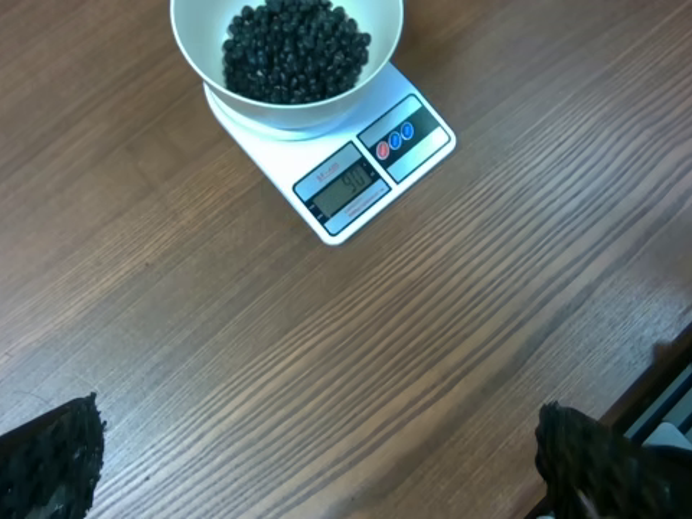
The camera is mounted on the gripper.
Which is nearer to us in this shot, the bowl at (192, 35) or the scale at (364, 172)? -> bowl
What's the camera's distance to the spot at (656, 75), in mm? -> 464
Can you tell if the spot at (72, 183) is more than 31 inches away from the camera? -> No.
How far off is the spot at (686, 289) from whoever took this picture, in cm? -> 42.1
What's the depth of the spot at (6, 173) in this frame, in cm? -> 39.3
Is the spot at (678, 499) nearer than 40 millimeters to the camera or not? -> No.
